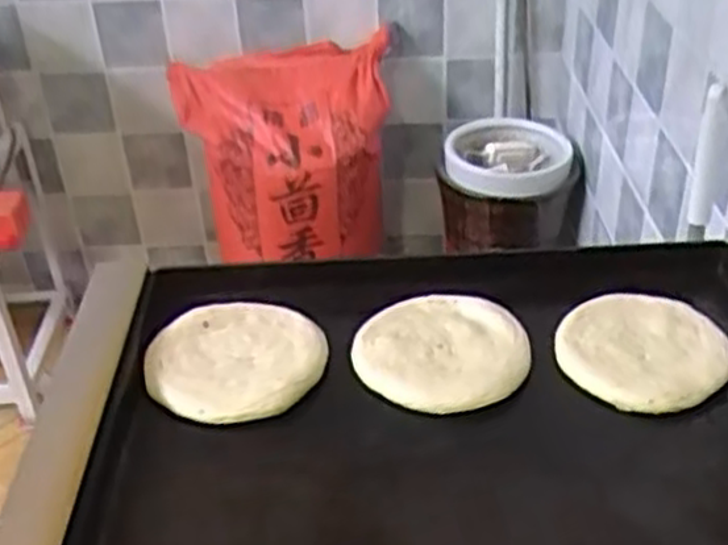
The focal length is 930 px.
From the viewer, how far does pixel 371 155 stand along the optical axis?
185.2 centimetres

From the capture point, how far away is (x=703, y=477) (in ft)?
1.934

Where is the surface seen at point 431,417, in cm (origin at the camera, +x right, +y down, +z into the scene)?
(4.7, 10.2, 64.4)

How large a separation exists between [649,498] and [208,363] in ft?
1.060

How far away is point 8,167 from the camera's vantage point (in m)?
1.686

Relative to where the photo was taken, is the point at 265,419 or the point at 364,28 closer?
the point at 265,419

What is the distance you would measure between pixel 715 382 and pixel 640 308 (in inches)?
3.65

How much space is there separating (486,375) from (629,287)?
0.174 metres

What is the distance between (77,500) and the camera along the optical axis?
60.6 centimetres

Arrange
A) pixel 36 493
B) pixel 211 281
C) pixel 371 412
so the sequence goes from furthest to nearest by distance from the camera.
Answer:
pixel 211 281 → pixel 371 412 → pixel 36 493

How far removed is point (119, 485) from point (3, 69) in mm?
1464

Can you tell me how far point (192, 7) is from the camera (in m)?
1.986

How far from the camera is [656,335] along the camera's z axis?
2.245 feet

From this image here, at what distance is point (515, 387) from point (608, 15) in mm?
1314

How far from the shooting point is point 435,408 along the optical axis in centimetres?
64.5

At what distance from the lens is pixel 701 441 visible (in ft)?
2.030

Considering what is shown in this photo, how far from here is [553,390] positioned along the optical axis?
2.163 ft

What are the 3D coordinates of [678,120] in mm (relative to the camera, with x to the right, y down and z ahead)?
(477, -230, 1395)

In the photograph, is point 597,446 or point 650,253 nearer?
point 597,446

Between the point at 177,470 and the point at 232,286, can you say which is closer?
the point at 177,470

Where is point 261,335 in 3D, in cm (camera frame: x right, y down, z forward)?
(-7.7, 4.8, 70.2)

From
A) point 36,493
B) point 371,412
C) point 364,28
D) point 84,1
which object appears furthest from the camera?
point 364,28

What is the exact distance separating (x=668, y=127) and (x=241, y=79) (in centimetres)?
85.5
